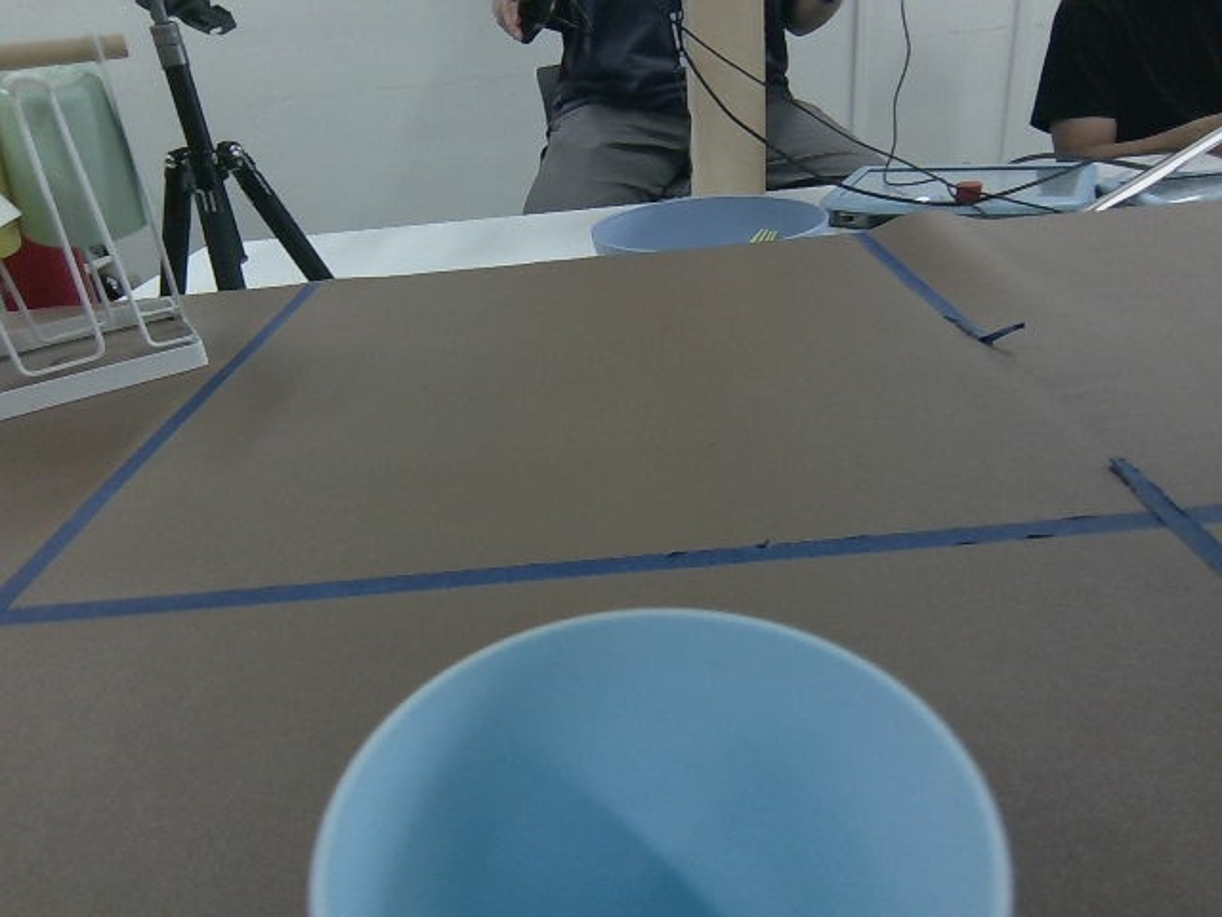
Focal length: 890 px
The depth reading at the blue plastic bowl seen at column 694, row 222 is 82 cm.
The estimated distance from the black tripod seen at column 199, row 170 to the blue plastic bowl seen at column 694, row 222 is 43 cm.
